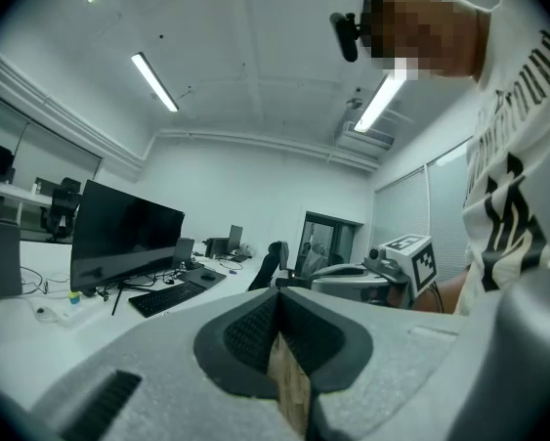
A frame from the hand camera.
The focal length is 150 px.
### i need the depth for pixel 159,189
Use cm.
Roughly 285.3 centimetres.

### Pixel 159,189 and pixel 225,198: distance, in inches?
Roughly 66.9 inches.

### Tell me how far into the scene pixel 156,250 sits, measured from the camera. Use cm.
Roughly 66.7 centimetres.

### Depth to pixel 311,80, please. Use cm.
Roughly 175.8 centimetres.

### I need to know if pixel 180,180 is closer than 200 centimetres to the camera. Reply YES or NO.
NO.

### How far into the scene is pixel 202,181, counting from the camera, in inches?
Roughly 111.6 inches.

